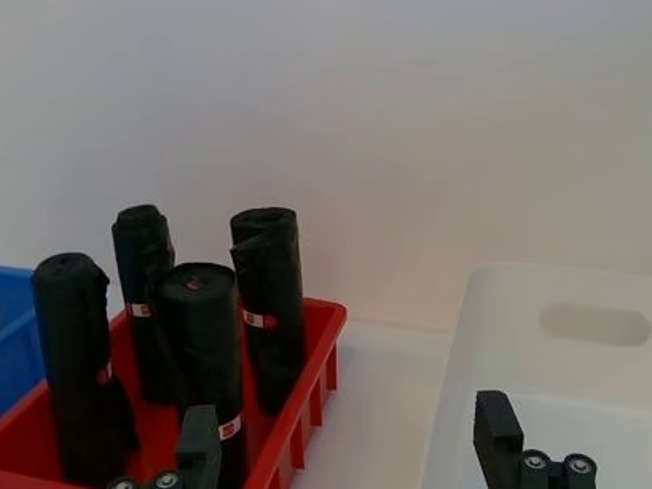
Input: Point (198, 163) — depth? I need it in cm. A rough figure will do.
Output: 61 centimeters
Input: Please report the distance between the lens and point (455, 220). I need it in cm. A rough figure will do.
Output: 56 centimeters
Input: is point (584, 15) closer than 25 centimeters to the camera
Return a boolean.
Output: false
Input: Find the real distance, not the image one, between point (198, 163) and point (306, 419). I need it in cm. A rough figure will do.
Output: 28 centimeters
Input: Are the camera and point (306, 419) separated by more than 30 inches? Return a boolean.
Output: false
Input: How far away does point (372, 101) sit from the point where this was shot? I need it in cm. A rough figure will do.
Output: 53 centimeters
